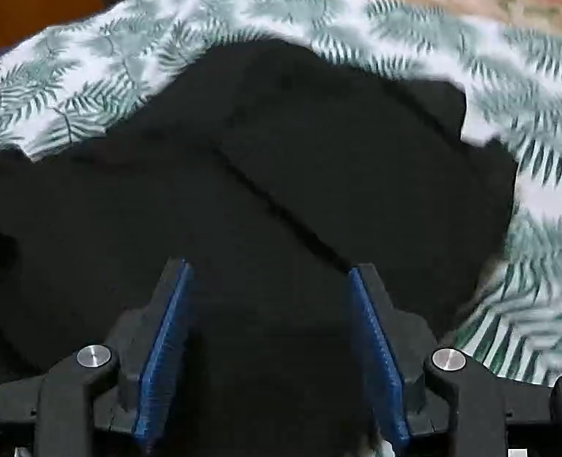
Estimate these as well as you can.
The spot at pixel column 246, row 210 appears at a camera distance of 7.3 inches.
The z-distance from the camera to the spot at pixel column 412, row 296 is 7.7 inches.
In this image, the depth of the spot at pixel column 306, row 92 is roughly 8.8 inches.
From the look of it, the spot at pixel column 534, row 418 is 2.7 inches from the camera.
In camera coordinates, the spot at pixel column 278, row 151 has a depth of 8.0 inches.
The spot at pixel column 172, row 111 has a depth from the camera of 8.5 inches.
Measured from the camera, the spot at pixel column 109, row 114 is 16.8 inches away.
Measured point to point, the spot at pixel column 412, row 296 and the spot at pixel column 246, row 210 are 3.3 inches apart.
